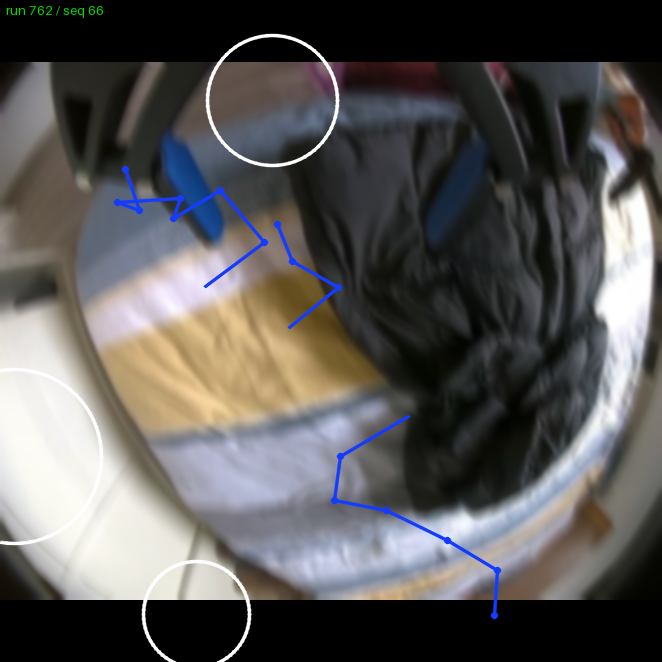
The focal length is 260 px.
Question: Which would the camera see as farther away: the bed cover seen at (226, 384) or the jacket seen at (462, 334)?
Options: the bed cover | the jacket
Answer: the bed cover

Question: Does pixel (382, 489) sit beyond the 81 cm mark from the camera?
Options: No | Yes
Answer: No

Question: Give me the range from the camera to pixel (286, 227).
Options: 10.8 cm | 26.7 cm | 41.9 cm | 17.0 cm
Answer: 26.7 cm

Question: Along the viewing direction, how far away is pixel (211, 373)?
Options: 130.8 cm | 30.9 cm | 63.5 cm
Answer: 30.9 cm

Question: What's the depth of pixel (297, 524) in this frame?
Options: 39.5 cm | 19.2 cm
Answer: 39.5 cm

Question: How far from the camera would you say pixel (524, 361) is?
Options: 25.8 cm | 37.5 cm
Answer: 25.8 cm

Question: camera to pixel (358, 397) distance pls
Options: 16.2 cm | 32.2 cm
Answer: 32.2 cm

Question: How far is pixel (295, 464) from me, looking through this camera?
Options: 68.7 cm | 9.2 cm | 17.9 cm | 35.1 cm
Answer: 35.1 cm

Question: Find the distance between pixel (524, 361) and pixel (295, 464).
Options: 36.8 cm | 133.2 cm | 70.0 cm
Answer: 36.8 cm

